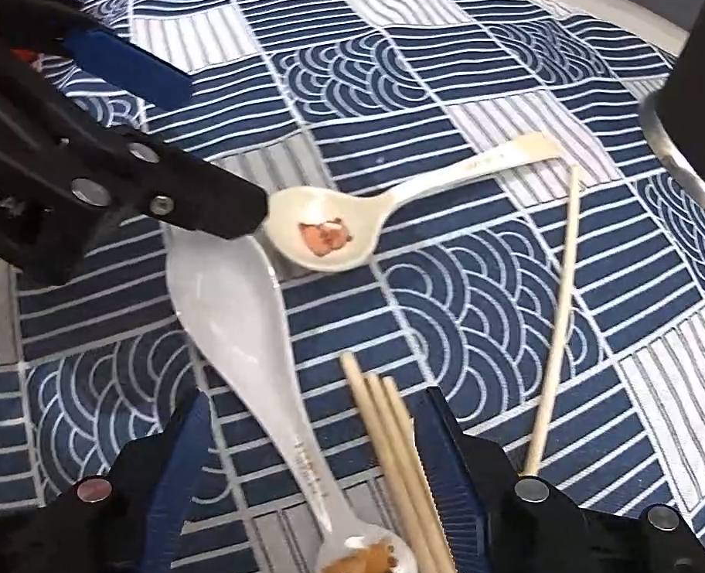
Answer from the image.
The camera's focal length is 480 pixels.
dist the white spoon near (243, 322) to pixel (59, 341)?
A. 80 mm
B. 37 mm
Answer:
A. 80 mm
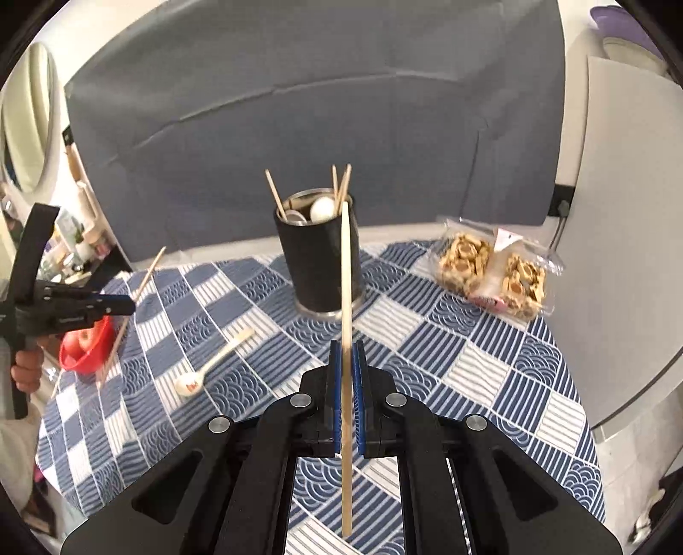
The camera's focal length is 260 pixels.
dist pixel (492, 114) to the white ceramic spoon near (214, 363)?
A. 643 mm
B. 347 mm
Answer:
A. 643 mm
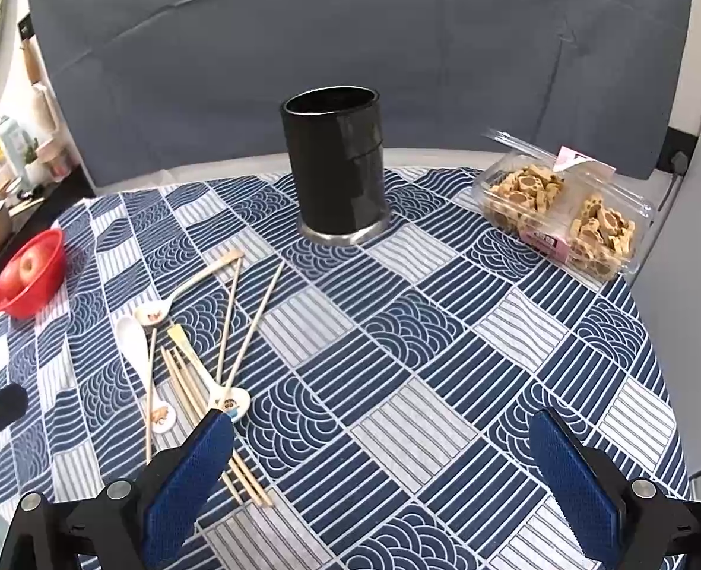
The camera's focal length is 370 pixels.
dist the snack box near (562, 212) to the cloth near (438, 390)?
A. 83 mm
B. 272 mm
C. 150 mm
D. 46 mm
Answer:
B. 272 mm
